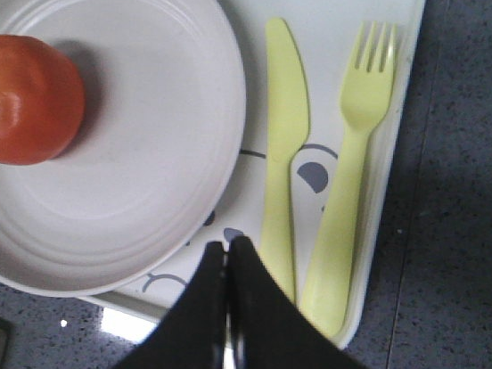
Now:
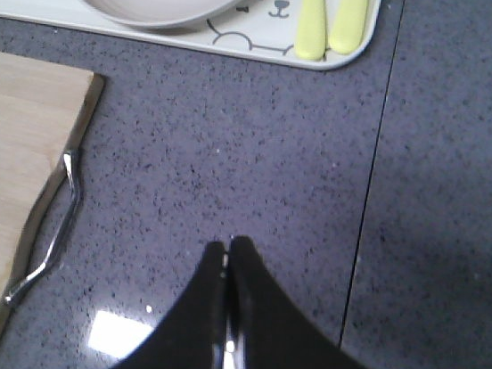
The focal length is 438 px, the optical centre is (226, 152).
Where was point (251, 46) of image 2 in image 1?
hidden
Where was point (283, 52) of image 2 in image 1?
hidden
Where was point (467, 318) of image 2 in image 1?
out of view
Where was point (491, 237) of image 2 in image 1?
out of view
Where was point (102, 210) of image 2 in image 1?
out of view
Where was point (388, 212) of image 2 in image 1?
out of view
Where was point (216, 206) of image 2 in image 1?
out of view
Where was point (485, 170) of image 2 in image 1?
out of view
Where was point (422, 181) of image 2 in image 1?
out of view
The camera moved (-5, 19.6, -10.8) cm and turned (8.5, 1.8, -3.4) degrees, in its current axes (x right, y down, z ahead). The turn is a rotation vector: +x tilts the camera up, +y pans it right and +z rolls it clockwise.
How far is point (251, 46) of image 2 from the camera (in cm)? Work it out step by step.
Same point in image 1: hidden, so can't triangulate
Depth ≈ 33.2 cm
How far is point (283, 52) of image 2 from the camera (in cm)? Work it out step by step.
Same point in image 1: hidden, so can't triangulate
Depth ≈ 32.5 cm
